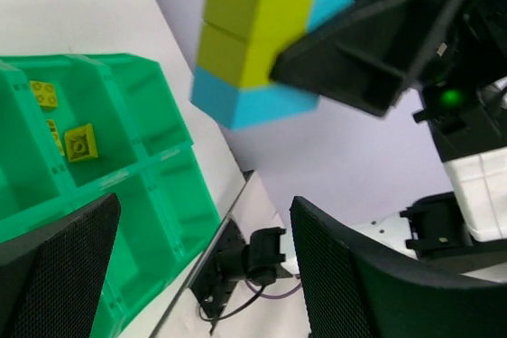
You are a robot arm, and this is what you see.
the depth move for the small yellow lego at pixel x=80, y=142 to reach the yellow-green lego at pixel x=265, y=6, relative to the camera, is closer
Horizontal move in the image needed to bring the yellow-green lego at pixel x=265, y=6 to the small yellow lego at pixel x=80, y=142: left.
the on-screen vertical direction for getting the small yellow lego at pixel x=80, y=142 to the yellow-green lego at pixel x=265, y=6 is up
